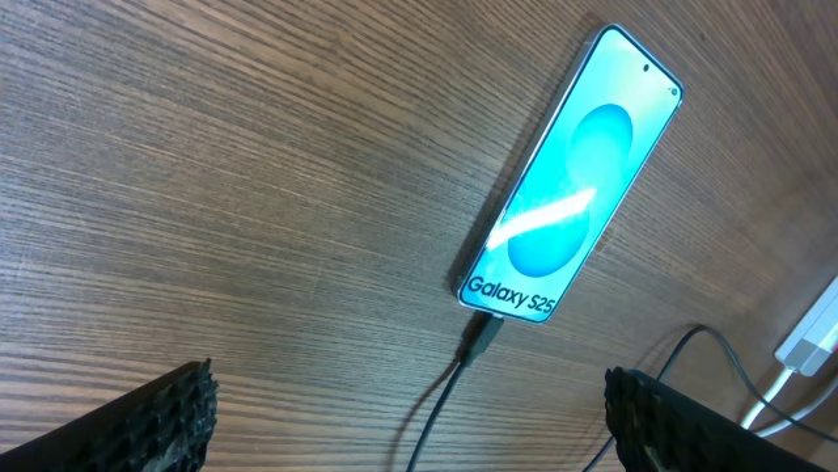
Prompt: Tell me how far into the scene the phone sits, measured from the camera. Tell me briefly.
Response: Depth: 20.1 cm.

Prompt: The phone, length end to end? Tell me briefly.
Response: About 14.6 cm.

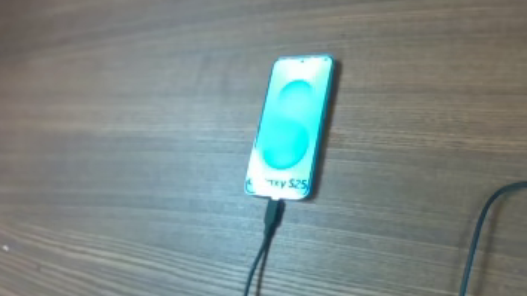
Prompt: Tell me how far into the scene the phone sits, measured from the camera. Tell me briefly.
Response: Depth: 45.5 cm.

